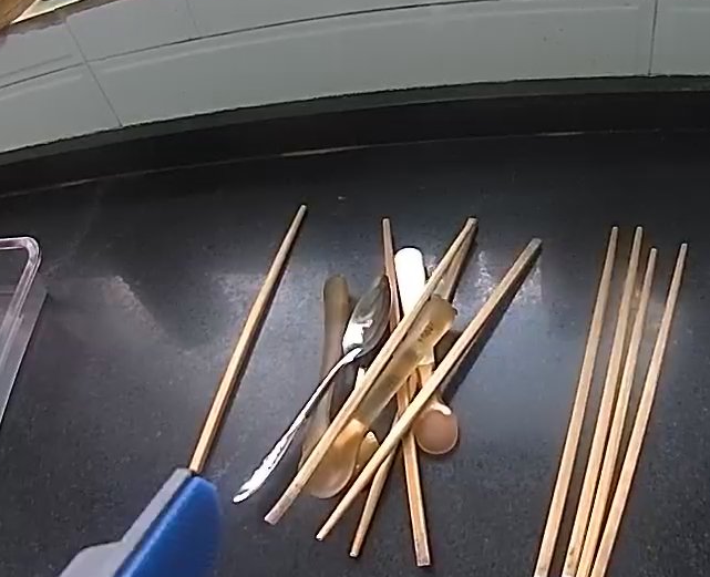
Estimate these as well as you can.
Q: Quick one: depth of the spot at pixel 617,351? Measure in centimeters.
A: 38.4cm
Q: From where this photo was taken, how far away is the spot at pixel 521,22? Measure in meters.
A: 0.442m
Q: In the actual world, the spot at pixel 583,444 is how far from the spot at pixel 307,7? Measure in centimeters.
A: 34.7cm
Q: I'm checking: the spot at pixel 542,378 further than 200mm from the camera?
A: yes
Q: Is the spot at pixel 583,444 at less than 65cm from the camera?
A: yes
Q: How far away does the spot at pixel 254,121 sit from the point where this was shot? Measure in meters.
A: 0.539m
